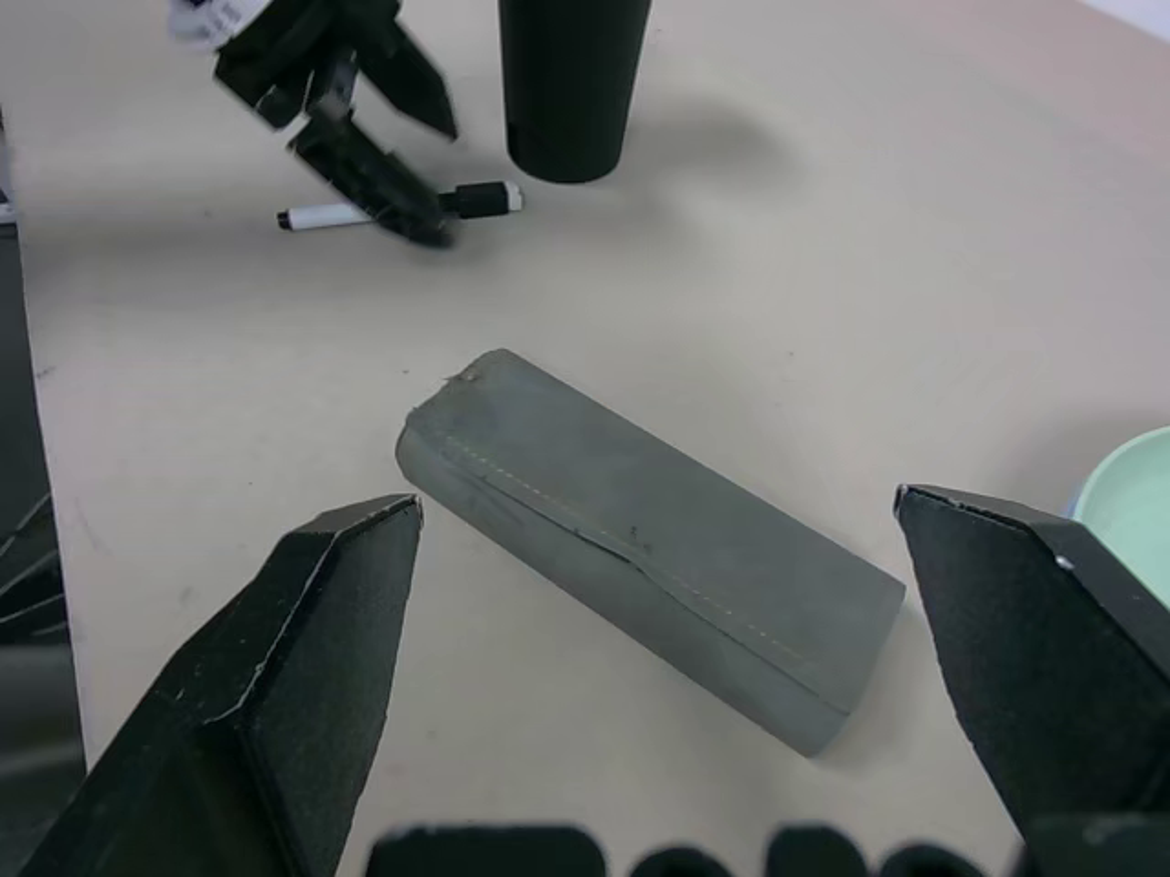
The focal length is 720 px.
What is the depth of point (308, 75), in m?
0.262
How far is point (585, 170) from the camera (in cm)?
34.4
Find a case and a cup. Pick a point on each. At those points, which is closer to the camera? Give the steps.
Case: pixel (648, 547), depth ≈ 21.7 cm
Cup: pixel (569, 83), depth ≈ 30.9 cm
Comparison: 21.7 < 30.9
Closer to the camera: case
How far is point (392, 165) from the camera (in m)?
0.280
